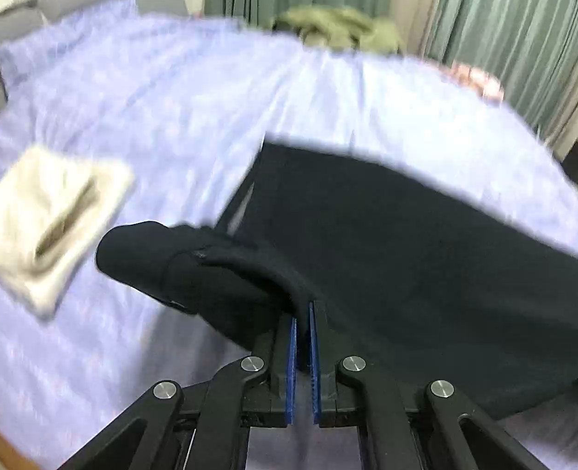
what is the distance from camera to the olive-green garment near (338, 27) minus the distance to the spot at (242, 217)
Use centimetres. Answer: 57.3 centimeters.
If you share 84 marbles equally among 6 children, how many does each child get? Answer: Each child gets 14 marbles.
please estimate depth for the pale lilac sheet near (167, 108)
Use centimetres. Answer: 50.2 centimeters.
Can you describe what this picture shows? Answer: A gripper with black parts and blue strips reaches toward a dark garment spread on a pale lilac patterned sheet, with a folded cream cloth to the left and a green cloth item at the back.
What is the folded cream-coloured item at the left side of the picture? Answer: A folded piece of cloth
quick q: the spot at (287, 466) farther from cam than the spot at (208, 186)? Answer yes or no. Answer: No.
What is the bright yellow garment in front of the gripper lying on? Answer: The garment is dark navy or black, not yellow; it lies on a pale patterned sheet.
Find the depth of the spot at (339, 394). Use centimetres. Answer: 6.8 centimeters.
